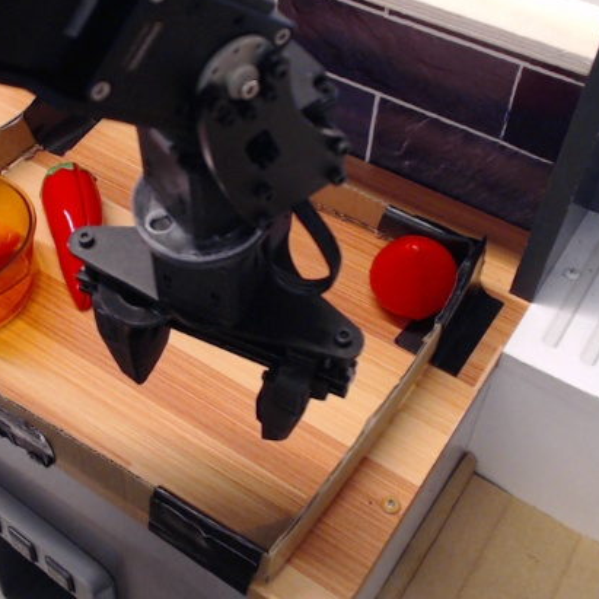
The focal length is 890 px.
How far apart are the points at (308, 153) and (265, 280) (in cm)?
7.4
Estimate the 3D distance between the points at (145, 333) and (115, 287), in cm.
2.9
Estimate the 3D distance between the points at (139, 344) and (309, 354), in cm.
7.0
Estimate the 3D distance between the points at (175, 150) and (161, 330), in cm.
13.8
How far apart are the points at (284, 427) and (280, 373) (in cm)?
3.5
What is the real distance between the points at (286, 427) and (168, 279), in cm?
7.7
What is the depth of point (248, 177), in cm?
20.9
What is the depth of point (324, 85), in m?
0.222
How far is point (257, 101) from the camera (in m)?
0.190
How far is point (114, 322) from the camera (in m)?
0.302
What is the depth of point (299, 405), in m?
0.286
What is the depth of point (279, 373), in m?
0.284
